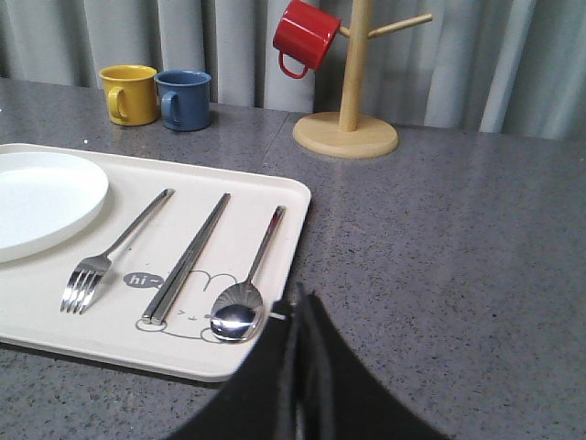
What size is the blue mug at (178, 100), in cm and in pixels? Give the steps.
Actual span ≈ 6.8 cm
Edge pixels: (160, 100), (209, 100)
Span in the image = 209 - 160 = 49 px
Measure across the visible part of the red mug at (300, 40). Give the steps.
Actual span ≈ 6.8 cm
Edge pixels: (277, 28), (325, 53)
Span in the image = √((325 - 277)² + (53 - 28)²) = 54 px
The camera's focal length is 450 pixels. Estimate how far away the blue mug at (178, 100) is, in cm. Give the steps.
Depth = focal length · actual span / span in the image = 450 · 6.8 / 49 = 62.4 cm
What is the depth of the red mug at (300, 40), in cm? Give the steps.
Depth = focal length · actual span / span in the image = 450 · 6.8 / 54 = 56.7 cm
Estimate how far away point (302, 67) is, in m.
0.649
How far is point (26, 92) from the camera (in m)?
0.733
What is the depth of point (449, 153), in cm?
61.5
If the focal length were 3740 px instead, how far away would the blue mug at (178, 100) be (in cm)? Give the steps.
Depth = focal length · actual span / span in the image = 3740 · 6.8 / 49 = 519.0 cm
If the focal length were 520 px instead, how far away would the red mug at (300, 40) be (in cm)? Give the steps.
Depth = focal length · actual span / span in the image = 520 · 6.8 / 54 = 65.5 cm
